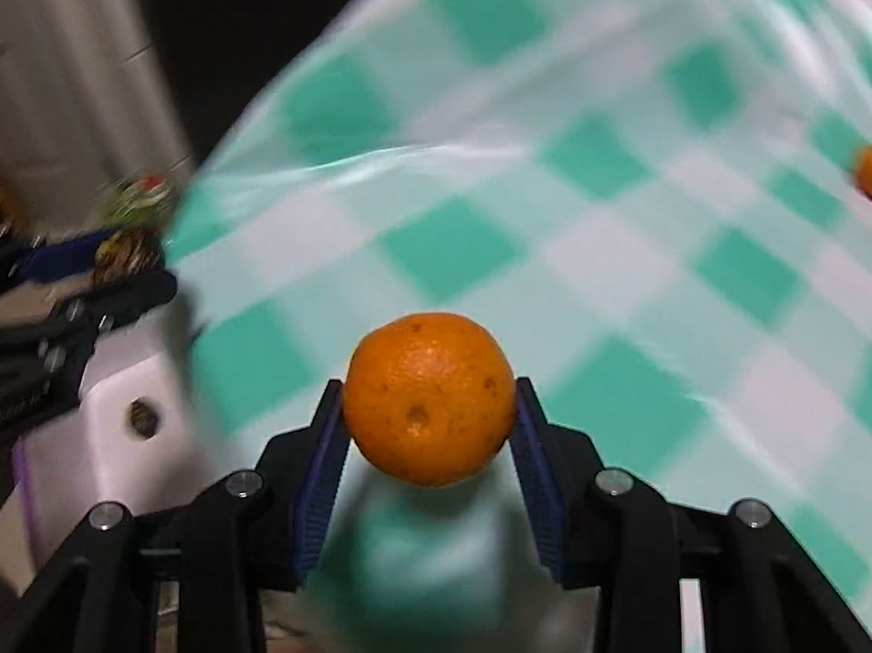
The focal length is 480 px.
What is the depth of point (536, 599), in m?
0.137
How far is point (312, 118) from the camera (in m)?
0.264
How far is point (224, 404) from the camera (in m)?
0.187
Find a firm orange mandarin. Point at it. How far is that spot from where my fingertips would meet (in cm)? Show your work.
Where the fingertips would meet: pixel (441, 406), depth ≈ 12.9 cm
Firm orange mandarin: pixel (428, 410), depth ≈ 9.5 cm
Ahead = object depth − fingertip depth = 9.5 − 12.9 = -3.4 cm
Right of the fingertips ≈ -0.3 cm
Down from the fingertips ≈ -0.9 cm
Distance = √(ahead² + right² + down²) = √((-3.4)² + (-0.3)² + (-0.9)²) = 3.5 cm
